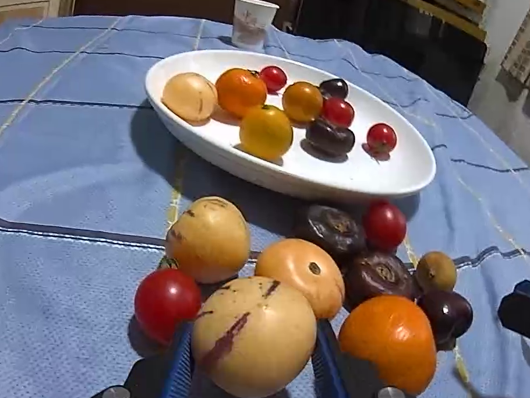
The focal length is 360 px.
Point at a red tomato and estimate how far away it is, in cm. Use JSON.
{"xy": [168, 303], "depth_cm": 13.1}
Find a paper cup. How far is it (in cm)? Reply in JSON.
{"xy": [253, 23], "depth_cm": 49.7}
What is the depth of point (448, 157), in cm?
36.3
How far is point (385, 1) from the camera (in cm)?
116.4
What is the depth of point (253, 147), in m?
0.239
